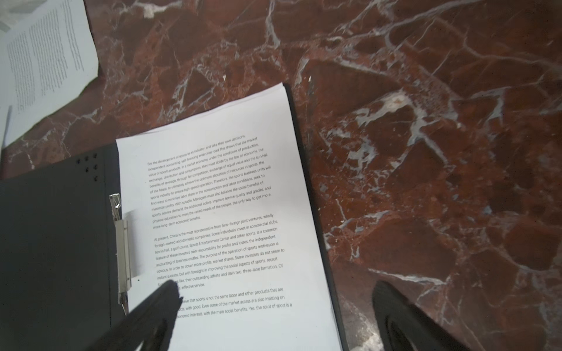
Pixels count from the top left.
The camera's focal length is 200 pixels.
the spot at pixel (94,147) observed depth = 0.270 m
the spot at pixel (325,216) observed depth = 0.189 m
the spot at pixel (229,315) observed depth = 0.194 m
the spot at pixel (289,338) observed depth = 0.179 m
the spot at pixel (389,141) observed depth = 0.185 m
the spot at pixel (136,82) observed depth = 0.269 m
